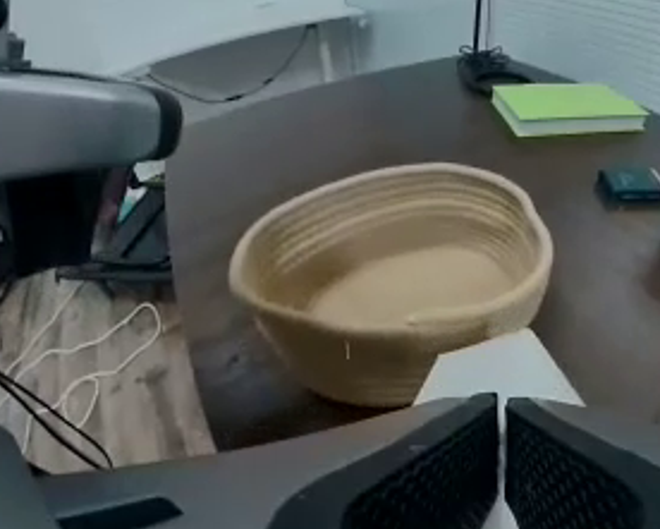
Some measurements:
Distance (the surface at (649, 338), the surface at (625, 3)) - 74.8 cm
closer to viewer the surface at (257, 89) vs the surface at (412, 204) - The surface at (412, 204)
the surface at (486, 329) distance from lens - 18.1 cm
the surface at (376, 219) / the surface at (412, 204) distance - 3.2 cm
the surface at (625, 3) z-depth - 45.8 cm
